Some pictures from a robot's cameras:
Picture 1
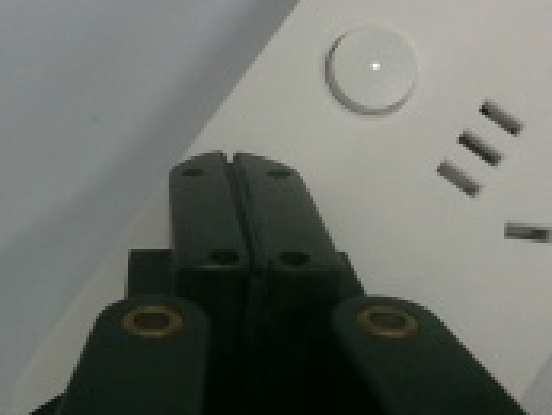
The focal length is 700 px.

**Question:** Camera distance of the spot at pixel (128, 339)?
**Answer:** 7.2 cm

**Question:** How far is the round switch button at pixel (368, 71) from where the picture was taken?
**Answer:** 12.0 cm

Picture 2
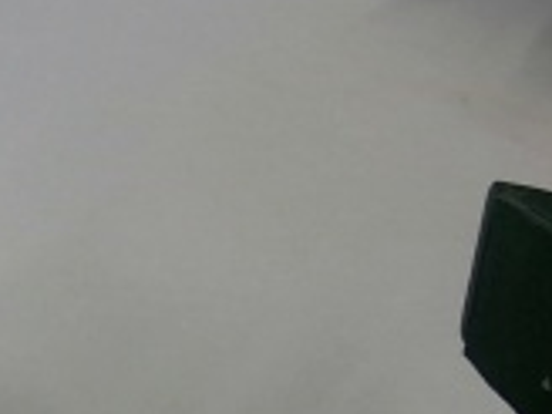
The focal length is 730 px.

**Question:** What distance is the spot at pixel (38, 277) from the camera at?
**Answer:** 16.9 cm

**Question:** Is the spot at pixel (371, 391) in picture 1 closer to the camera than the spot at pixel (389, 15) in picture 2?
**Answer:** yes

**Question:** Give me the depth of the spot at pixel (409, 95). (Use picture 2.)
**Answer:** 27.4 cm

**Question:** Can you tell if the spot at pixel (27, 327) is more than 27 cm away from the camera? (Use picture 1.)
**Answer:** no

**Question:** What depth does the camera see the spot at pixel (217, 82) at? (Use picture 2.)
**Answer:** 25.7 cm

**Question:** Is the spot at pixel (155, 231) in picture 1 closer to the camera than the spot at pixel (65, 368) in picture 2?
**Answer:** yes

